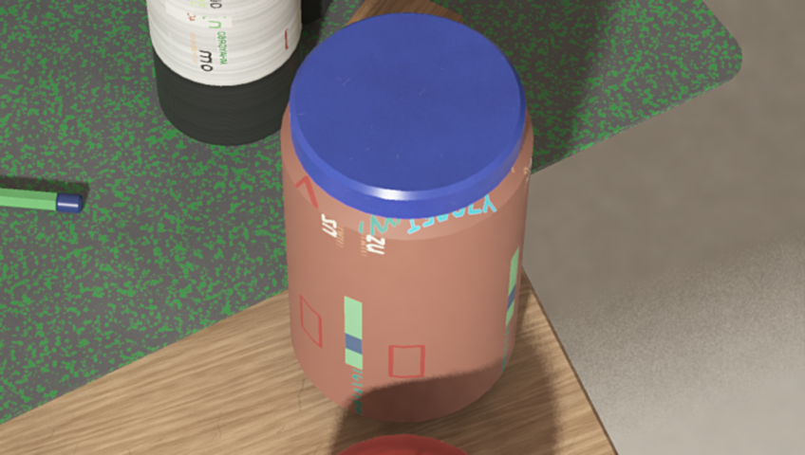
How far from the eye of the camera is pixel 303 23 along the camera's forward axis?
3.328 ft

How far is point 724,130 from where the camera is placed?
207.3cm

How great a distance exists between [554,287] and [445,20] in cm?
116.1

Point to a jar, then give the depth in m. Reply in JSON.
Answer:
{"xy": [404, 214], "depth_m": 0.796}

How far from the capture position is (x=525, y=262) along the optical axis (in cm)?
199.3

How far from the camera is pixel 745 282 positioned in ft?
6.510

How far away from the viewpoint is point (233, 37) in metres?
0.924

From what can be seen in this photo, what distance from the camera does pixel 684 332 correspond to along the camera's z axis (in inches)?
77.00

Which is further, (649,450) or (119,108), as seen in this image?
(649,450)

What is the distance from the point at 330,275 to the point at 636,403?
1.109 meters

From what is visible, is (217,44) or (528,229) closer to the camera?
(217,44)

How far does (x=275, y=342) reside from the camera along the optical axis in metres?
0.931

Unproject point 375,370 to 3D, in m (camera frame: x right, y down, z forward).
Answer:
(-0.010, 0.051, 0.873)

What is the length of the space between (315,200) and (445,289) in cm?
5.8

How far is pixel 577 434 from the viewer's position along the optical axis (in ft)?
2.982

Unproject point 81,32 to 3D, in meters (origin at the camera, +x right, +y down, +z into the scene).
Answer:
(-0.134, -0.082, 1.013)

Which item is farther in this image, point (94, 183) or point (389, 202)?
point (94, 183)

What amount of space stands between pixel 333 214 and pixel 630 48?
24.7 cm
